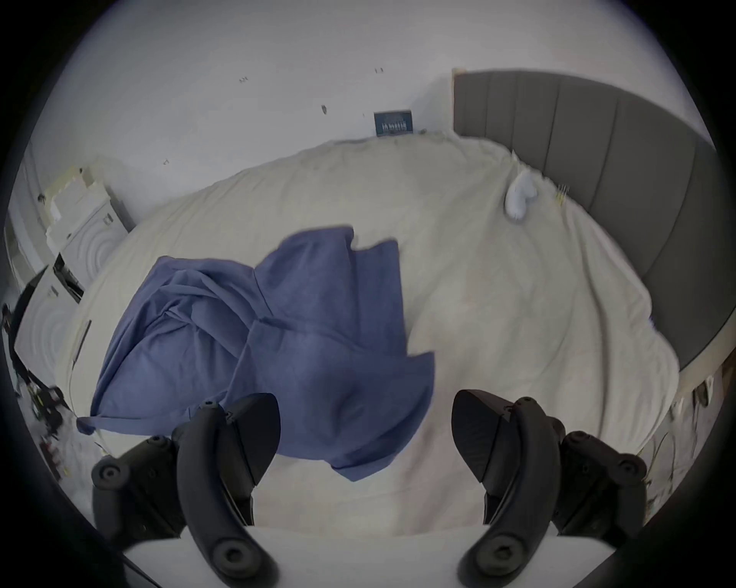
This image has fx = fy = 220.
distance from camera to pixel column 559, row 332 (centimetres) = 16.7
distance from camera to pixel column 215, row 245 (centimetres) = 34.7
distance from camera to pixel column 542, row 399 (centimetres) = 13.8
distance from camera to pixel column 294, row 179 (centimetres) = 47.0
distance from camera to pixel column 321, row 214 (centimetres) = 33.7
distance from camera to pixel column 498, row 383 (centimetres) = 15.7
